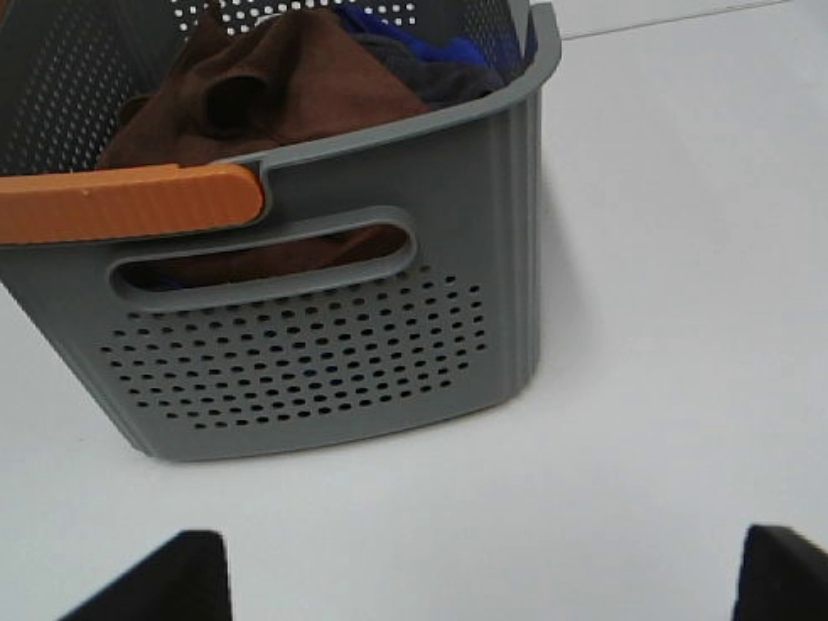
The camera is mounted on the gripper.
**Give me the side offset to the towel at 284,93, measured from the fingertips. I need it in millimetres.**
left: 100 mm

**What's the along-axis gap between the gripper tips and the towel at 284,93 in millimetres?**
373 mm

